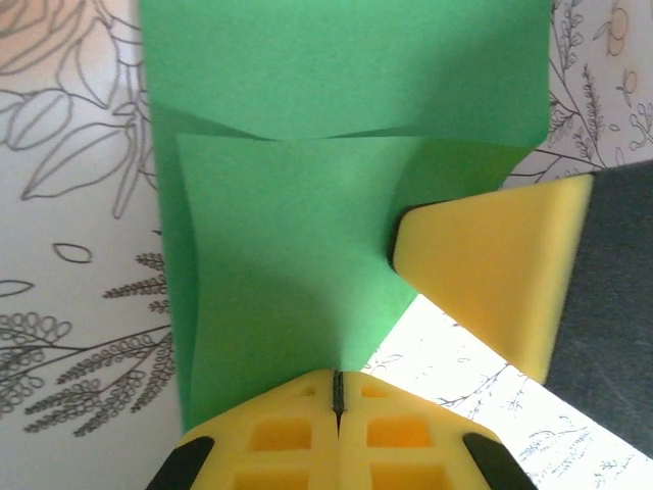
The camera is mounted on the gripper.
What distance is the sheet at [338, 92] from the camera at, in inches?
The depth is 3.2 inches.
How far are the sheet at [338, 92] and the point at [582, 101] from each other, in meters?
Around 0.088 meters.
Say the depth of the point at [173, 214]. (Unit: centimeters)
The point at [173, 214] sits about 7.1 centimeters away.
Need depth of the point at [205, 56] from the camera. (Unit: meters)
Approximately 0.068 meters.
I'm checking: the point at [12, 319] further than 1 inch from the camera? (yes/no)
yes
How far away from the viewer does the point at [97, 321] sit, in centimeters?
6.8 centimeters or so.
